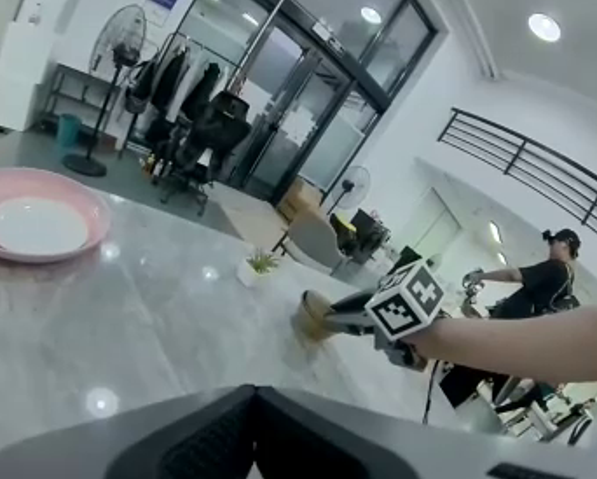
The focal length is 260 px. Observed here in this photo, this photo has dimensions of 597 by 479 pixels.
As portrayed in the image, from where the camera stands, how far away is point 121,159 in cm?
249.7

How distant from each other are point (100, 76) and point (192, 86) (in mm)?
1084

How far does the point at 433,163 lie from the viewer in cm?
490.9

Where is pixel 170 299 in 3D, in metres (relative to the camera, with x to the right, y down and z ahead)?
(-0.199, 0.094, 0.373)

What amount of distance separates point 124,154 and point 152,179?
2.078ft

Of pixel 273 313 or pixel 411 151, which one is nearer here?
pixel 273 313

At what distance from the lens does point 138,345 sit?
0.898ft

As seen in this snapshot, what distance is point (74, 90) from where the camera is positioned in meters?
2.033

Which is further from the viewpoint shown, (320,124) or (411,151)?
(411,151)

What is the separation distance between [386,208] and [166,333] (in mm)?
5569

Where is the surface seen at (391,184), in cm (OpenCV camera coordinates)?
(184.2, -108.3, 516.8)

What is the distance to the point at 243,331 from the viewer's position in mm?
421

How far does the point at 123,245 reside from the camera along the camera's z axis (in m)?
0.399

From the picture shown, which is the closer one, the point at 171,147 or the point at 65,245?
the point at 65,245

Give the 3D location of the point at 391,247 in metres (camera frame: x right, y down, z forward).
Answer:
(2.131, 0.163, 6.005)

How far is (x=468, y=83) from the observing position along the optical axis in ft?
15.705

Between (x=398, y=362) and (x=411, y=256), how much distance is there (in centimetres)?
584.3

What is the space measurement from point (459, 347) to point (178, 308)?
0.410m

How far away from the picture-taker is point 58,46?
161.1 centimetres

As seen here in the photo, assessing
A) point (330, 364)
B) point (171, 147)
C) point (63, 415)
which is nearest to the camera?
point (63, 415)

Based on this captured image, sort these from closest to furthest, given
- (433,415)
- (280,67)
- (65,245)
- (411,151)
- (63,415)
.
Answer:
(63,415), (65,245), (433,415), (280,67), (411,151)

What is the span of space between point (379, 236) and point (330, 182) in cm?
134.1

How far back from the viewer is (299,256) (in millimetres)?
1853
